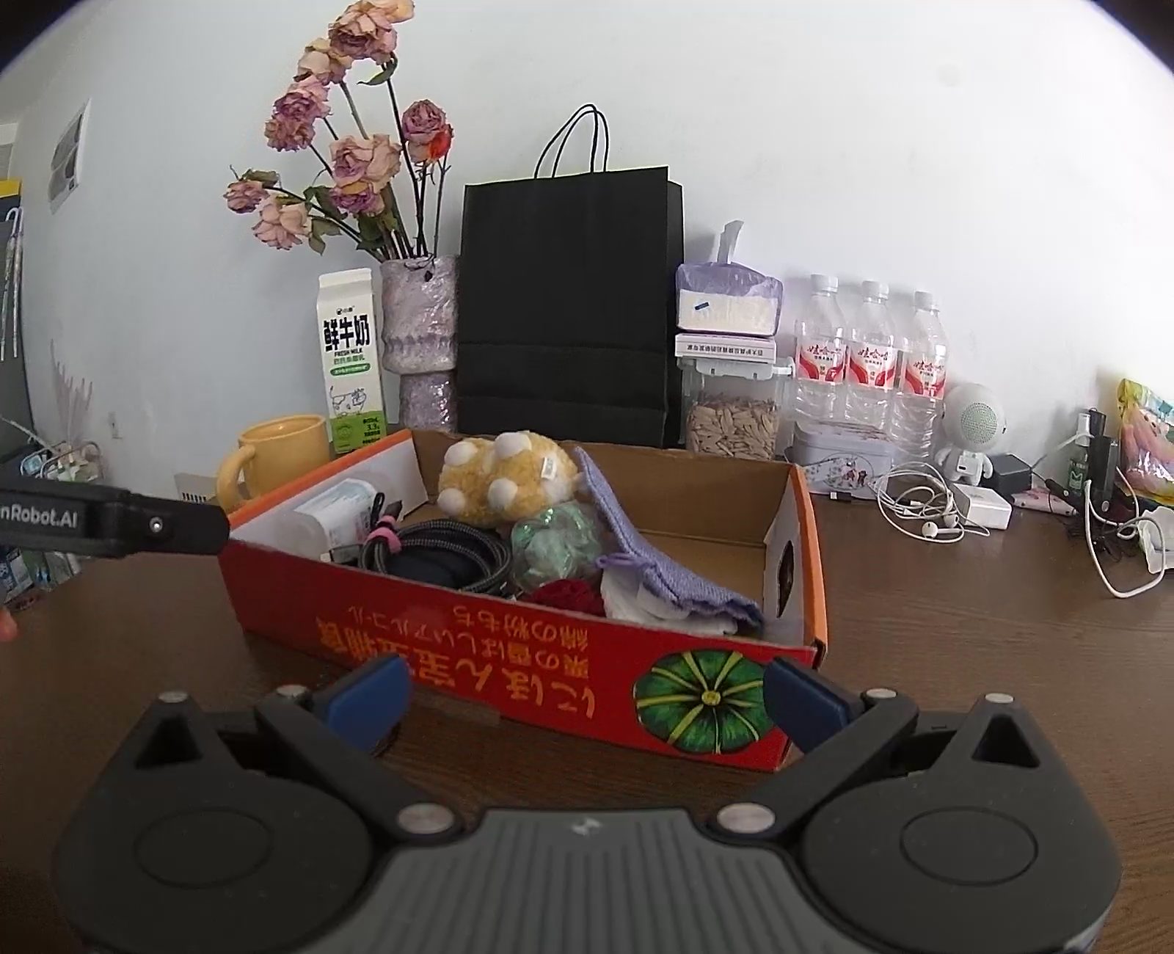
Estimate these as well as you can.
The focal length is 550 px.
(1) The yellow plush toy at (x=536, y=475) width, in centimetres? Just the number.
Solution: 5.1
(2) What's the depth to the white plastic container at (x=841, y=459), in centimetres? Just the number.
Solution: 50.3
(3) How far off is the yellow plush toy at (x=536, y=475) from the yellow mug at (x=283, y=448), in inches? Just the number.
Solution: 11.5
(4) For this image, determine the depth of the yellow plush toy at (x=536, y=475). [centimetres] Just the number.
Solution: 31.7
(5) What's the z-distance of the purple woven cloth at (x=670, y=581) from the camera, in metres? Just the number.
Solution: 0.261
